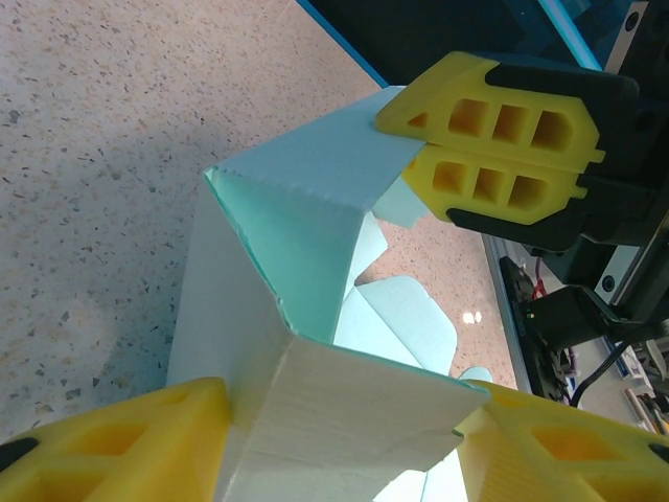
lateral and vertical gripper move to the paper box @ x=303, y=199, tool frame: left 8 mm, then up 43 mm
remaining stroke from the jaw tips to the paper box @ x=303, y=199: 14 mm
